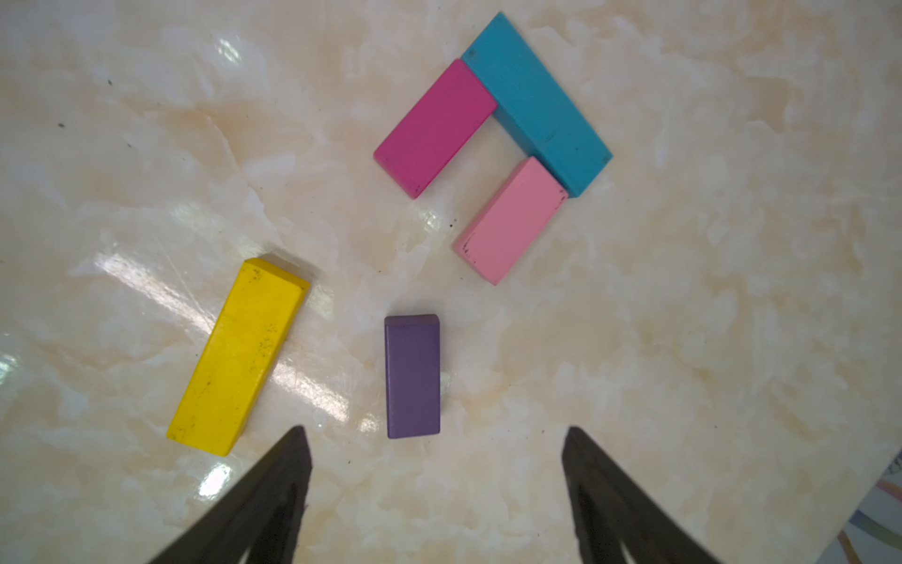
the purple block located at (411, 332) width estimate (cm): 2.8
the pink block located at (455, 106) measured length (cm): 6.2
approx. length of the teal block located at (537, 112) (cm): 9.0
